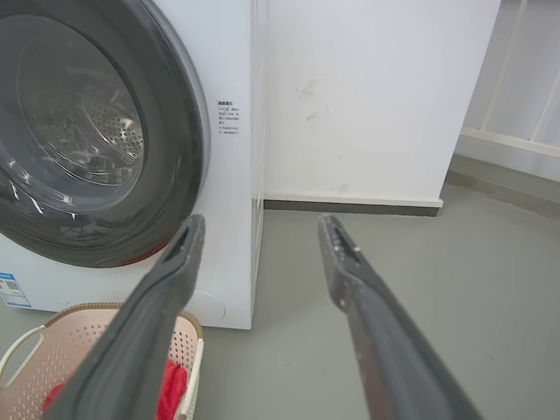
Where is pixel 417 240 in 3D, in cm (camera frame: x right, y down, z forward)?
(48.4, 10.8, 105.7)

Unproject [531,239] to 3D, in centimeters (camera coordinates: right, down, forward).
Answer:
(90.7, 10.6, 107.9)

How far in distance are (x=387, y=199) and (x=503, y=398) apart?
725 millimetres

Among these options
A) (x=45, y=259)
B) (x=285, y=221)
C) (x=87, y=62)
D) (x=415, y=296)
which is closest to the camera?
(x=87, y=62)

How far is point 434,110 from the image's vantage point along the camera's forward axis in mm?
1002

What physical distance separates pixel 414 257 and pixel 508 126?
966mm

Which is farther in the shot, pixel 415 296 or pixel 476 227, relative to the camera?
pixel 476 227

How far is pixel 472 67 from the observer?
3.053 ft

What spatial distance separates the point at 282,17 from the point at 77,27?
27.82 inches

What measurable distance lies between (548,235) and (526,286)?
1.281ft

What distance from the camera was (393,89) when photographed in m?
0.974

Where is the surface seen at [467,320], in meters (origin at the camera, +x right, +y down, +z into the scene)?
(0.472, 0.279, 0.753)

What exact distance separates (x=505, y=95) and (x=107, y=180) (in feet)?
5.534

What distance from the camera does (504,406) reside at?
0.565 metres

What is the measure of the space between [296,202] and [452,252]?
0.573m

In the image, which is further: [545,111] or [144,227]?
[545,111]

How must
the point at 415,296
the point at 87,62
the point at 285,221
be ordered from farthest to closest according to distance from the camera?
1. the point at 285,221
2. the point at 415,296
3. the point at 87,62

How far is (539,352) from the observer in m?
0.673

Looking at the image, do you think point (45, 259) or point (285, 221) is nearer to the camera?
point (45, 259)

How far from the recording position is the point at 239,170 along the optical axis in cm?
46.3

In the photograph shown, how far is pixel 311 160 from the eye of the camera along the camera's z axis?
3.635 ft

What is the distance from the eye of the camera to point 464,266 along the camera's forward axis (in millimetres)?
943

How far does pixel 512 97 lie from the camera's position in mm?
1366
